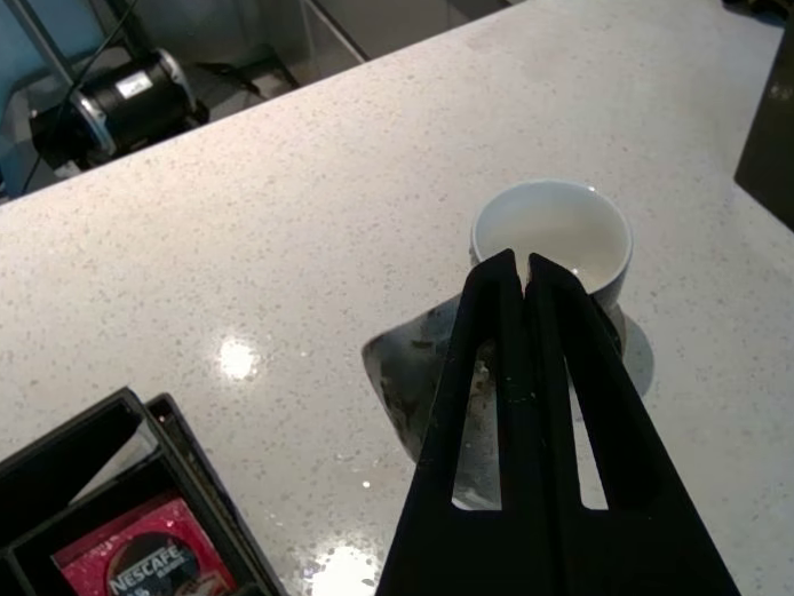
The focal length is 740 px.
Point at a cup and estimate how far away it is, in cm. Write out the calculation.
Location: (550, 219)
Edge pixels: (485, 205), (629, 265)
Span in pixels = √((629 − 485)² + (265 − 205)²) = 156 px
Actual span ≈ 9.1 cm
Depth = focal length × actual span / span in pixels = 740 × 9.1 / 156 = 43.2 cm
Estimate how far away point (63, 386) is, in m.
0.482
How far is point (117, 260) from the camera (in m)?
0.540
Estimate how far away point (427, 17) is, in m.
0.963
